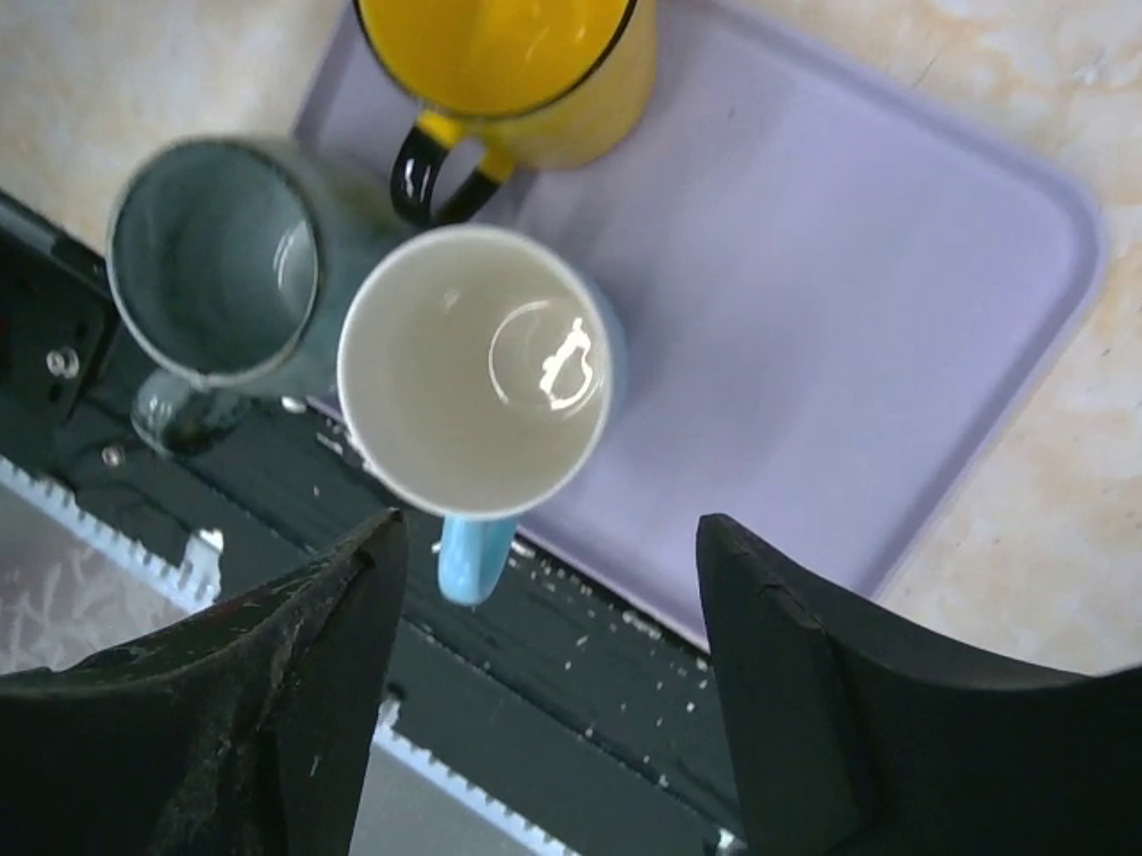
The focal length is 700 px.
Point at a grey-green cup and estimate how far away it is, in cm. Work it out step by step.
Pixel: (243, 241)
Edge pixels: (150, 444), (299, 146)
Span in pixels = sqrt((299 - 150)**2 + (444 - 146)**2) = 333 px
True span ~ 12.0 cm
Depth = focal length * true span / span in pixels = 700 * 12.0 / 333 = 25.2 cm
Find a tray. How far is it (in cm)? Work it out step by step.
Pixel: (843, 275)
Edge pixels: (565, 559), (909, 93)
Span in pixels = sqrt((909 - 565)**2 + (559 - 93)**2) = 579 px
True span ~ 22.9 cm
Depth = focal length * true span / span in pixels = 700 * 22.9 / 579 = 27.7 cm
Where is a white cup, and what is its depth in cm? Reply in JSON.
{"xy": [482, 357], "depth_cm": 28.4}
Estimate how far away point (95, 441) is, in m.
0.342
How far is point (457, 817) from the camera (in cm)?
33.5
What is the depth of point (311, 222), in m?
0.215
